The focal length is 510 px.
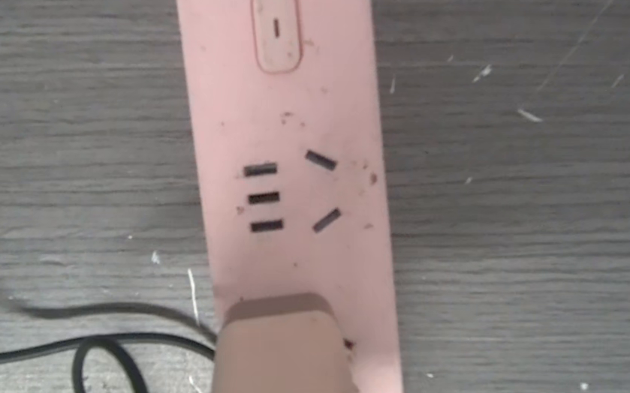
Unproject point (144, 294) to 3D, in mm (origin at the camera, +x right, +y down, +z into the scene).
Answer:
(-52, 27, 152)

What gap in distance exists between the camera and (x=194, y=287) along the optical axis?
152 millimetres

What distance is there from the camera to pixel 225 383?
0.287 ft

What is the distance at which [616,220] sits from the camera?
0.155m

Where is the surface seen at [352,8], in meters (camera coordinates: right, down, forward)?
(0.008, -0.040, 0.113)

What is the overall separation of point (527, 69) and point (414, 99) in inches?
1.30

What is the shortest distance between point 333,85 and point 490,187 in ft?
0.208

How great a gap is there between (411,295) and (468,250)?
0.070ft

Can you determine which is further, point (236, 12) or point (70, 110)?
point (70, 110)

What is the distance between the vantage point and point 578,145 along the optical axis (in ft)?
0.493

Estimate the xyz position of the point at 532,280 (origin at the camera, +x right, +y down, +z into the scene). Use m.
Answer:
(0.064, 0.023, 0.158)

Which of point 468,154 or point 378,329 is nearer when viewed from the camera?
point 378,329

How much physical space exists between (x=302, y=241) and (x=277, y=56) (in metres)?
0.040

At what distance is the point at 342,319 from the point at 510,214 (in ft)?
0.210

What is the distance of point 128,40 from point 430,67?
8.6cm

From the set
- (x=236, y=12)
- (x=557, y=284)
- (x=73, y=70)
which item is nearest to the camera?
(x=236, y=12)

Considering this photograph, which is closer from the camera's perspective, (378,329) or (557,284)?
(378,329)

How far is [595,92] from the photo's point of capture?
0.484ft

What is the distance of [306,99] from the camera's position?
0.372ft

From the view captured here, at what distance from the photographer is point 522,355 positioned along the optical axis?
16.2 centimetres

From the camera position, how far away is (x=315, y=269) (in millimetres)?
119

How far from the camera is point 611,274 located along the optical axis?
0.158m

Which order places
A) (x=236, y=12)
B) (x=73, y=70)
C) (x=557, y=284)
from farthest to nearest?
1. (x=557, y=284)
2. (x=73, y=70)
3. (x=236, y=12)
